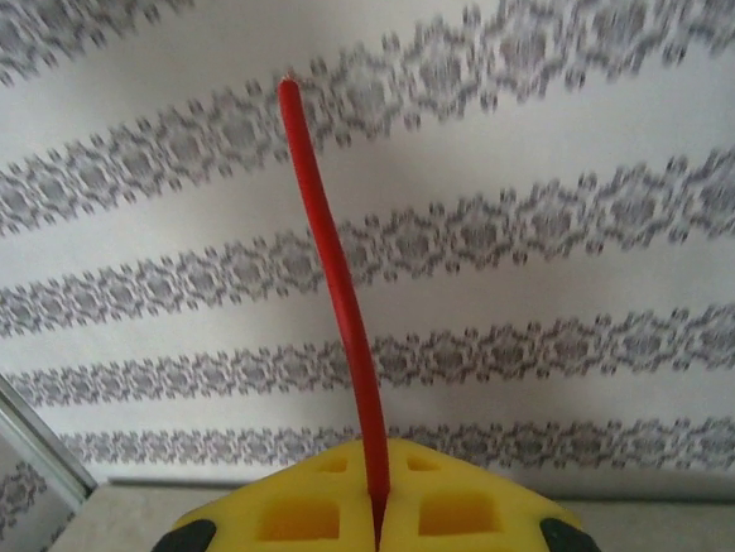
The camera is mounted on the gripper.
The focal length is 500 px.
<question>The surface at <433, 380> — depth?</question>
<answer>529 millimeters</answer>
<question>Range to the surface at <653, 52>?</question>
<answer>321 millimeters</answer>
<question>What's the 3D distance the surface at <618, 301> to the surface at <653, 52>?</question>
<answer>198 millimeters</answer>
